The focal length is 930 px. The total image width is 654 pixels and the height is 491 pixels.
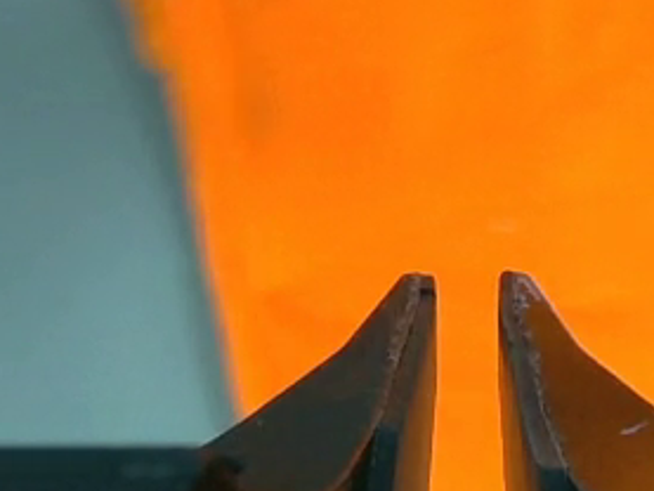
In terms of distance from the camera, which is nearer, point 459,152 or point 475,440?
point 459,152

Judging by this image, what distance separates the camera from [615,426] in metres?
0.085

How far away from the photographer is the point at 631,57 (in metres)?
0.226

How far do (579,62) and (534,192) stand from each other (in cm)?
3.5

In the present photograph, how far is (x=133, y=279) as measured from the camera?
8.22 inches

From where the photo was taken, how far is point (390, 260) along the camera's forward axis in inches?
8.77

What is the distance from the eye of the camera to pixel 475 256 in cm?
23.0

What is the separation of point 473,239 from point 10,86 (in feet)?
0.361

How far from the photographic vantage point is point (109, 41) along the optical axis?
0.190 m

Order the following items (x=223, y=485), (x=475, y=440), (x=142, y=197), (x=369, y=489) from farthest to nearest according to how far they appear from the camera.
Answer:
(x=475, y=440)
(x=142, y=197)
(x=369, y=489)
(x=223, y=485)

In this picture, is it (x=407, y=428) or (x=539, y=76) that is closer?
(x=407, y=428)

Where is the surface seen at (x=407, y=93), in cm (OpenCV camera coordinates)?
(1.8, -3.5, 20.9)

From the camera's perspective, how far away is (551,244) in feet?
0.777

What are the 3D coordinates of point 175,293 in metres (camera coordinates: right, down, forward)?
(-0.033, 0.010, 0.213)

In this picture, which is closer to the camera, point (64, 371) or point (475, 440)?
point (64, 371)

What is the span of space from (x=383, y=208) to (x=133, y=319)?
6.1 cm

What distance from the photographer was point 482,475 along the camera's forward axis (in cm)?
25.0

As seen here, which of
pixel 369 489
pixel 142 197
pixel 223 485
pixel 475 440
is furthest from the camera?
pixel 475 440

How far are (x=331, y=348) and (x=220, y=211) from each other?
0.045 metres

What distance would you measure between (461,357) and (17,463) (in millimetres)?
208

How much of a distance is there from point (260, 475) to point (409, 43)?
14.6 cm

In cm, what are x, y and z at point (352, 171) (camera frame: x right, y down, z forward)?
(0.6, -1.7, 21.2)

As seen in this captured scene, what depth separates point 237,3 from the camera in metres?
0.188
